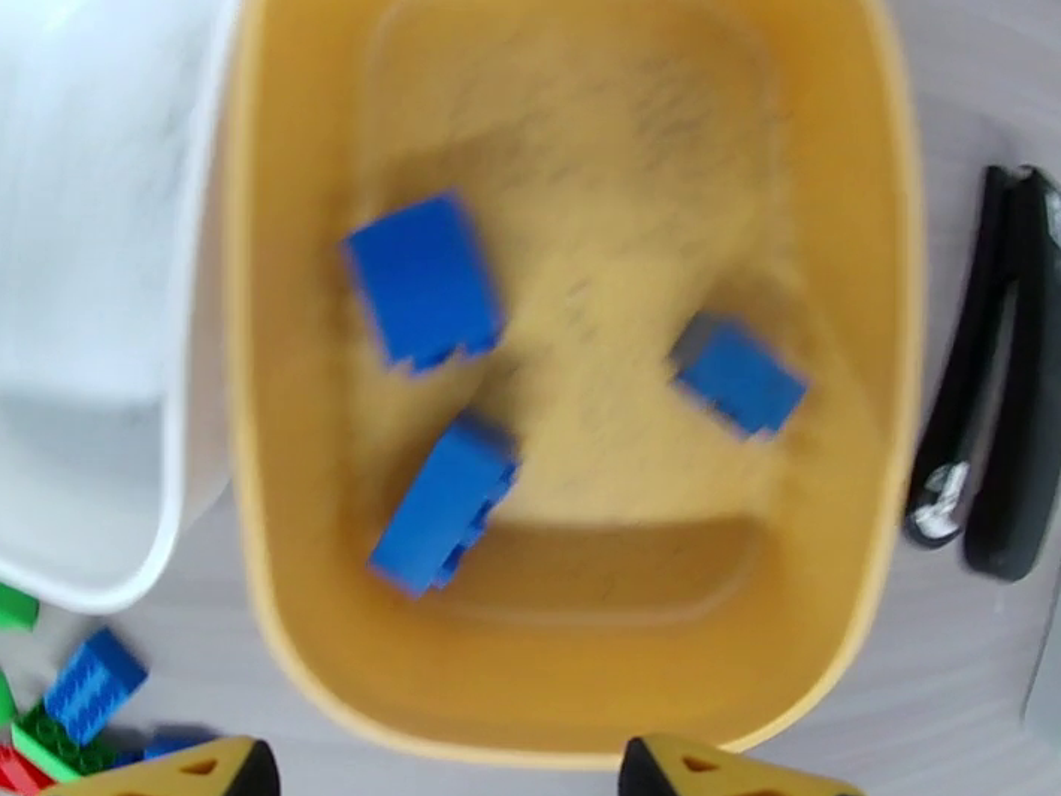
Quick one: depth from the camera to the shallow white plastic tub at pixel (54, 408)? The scene depth at the shallow white plastic tub at pixel (54, 408) is 21.8cm.
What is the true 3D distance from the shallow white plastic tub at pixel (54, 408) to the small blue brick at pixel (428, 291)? The segment joining the shallow white plastic tub at pixel (54, 408) and the small blue brick at pixel (428, 291) has a length of 17.1cm.
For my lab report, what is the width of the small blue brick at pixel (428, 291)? To grasp the small blue brick at pixel (428, 291), the gripper must open about 3.3cm.
